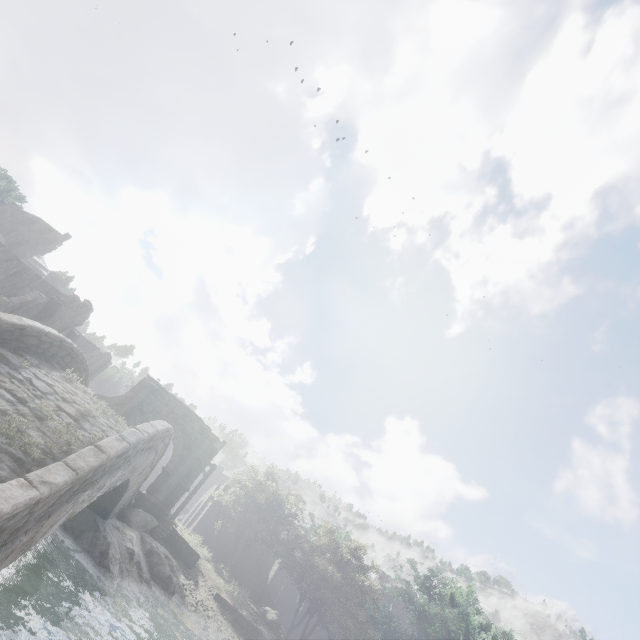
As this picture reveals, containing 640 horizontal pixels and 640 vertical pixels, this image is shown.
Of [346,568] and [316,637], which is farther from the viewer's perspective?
[316,637]

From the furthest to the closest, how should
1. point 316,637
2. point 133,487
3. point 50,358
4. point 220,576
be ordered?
point 316,637, point 220,576, point 133,487, point 50,358

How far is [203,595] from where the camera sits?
57.9ft

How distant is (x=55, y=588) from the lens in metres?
9.47

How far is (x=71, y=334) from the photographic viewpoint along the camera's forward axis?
3078 centimetres

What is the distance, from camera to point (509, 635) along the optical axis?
26.3 meters

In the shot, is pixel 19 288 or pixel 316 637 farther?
pixel 316 637

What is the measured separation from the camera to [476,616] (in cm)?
2572

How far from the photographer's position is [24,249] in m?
61.6

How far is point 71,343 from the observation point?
9.11 meters

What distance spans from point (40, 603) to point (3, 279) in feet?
114

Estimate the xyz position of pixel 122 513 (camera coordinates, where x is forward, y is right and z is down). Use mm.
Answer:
(14602, -9012, 8829)

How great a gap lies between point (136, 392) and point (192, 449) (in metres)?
5.70

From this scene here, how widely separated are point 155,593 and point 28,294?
21757 mm

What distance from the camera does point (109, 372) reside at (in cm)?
6062

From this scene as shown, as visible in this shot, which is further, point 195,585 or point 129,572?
point 195,585

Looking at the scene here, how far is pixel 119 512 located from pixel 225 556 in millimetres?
25512

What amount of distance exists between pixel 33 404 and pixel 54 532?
24.8 feet

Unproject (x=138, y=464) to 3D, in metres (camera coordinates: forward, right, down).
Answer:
(8.57, -4.86, 3.87)

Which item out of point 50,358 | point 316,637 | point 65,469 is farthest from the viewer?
point 316,637

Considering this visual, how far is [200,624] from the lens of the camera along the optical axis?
15.6 metres

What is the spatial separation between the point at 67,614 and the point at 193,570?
12.0 meters

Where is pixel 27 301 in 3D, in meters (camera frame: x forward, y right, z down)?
(22.98, -21.01, -1.33)
